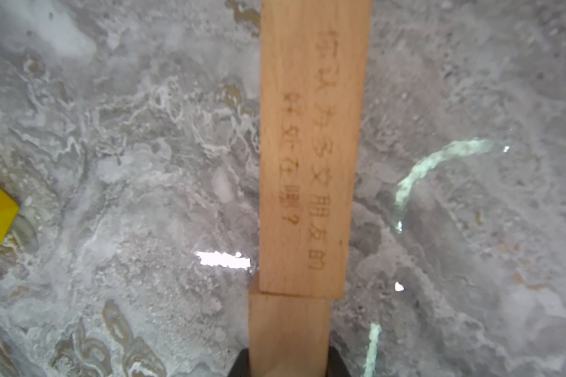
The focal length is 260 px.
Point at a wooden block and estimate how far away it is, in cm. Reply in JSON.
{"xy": [314, 19], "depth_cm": 5.8}
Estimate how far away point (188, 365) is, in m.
0.107
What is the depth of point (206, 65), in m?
0.077
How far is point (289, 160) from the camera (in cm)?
6.6
